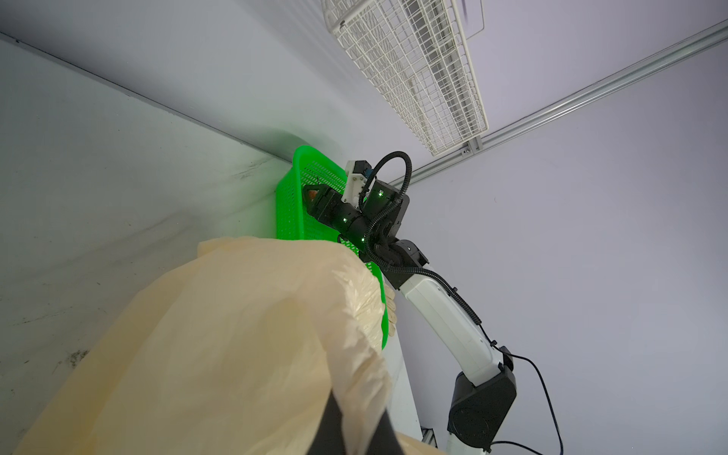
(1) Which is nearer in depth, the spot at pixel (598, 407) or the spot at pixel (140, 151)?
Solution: the spot at pixel (140, 151)
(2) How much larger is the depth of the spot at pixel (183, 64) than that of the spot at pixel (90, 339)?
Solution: 0.104m
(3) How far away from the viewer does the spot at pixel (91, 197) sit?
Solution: 0.286m
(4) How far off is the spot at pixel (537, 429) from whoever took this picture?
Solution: 0.657m
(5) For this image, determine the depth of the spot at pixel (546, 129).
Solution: 0.713m
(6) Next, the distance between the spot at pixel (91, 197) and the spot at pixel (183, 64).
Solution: 0.200m
